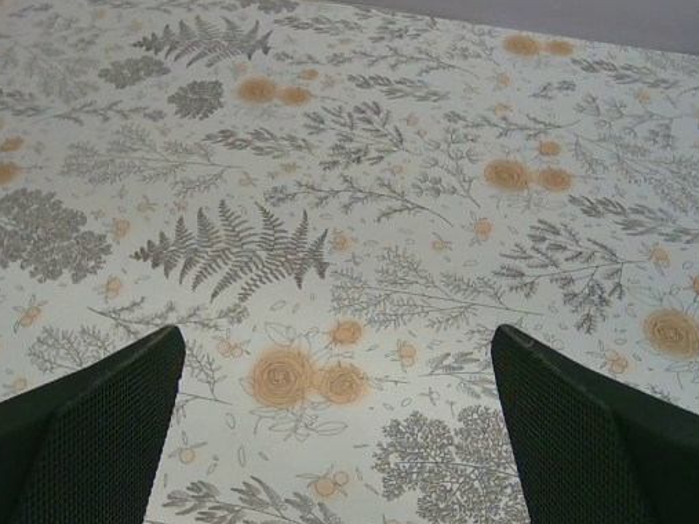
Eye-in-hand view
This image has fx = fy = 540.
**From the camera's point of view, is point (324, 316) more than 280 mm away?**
Yes

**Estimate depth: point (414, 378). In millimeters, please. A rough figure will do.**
366 mm

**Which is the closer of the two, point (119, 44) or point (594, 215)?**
Point (594, 215)

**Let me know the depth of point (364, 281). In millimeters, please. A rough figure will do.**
412 mm

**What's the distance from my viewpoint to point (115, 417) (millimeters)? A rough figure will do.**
103 mm

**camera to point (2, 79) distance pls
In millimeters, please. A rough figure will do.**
562 mm

